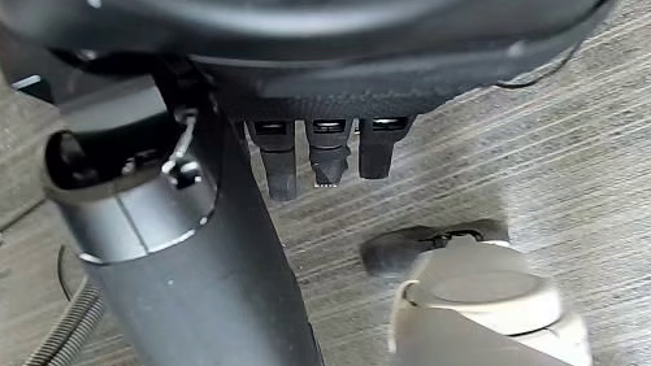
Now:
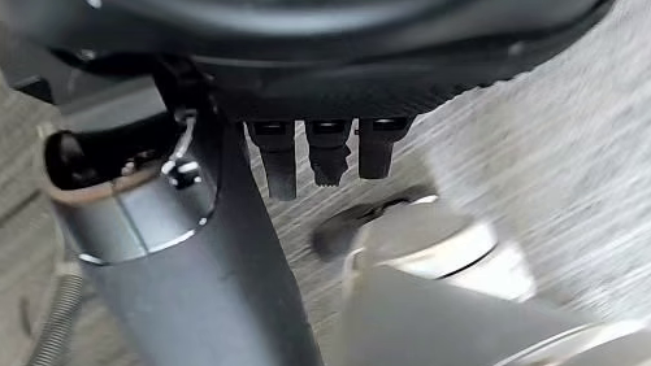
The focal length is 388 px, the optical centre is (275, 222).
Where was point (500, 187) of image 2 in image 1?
[578, 241]
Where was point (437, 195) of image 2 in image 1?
[508, 236]
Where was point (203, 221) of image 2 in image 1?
on the gripper
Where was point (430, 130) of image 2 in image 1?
[519, 167]
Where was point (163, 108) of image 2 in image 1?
on the gripper
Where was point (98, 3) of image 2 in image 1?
on the gripper
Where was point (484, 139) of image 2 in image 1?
[573, 188]
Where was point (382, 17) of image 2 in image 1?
on the gripper
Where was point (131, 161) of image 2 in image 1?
on the gripper
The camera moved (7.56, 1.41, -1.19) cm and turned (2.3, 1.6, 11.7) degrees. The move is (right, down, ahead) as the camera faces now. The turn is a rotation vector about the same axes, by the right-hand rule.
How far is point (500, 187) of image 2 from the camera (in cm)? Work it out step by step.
In image 1: (578, 241)
Lens distortion: small
With the camera's turn undone = (578, 241) rotated by (-2.3, -1.6, -11.7) degrees = (560, 196)
Parallax in x = 560 − 500 = 60 px
Pixels from centre = 560 − 275 = 285 px
Depth = (focal length × move right − pixels from centre × move ahead) / parallax = (388 × 7.56 − 285 × (-1.19)) / 60 = (2933.28 − (-339.15)) / 60 = 3272.43 / 60 = 54.5 cm
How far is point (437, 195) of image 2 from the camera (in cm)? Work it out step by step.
In image 1: (508, 236)
Lens distortion: small
With the camera's turn undone = (508, 236) rotated by (-2.3, -1.6, -11.7) degrees = (493, 205)
Parallax in x = 493 − 437 = 56 px
Pixels from centre = 493 − 275 = 218 px
Depth = (focal length × move right − pixels from centre × move ahead) / parallax = (388 × 7.56 − 218 × (-1.19)) / 56 = (2933.28 − (-259.42)) / 56 = 3192.7 / 56 = 57.0 cm
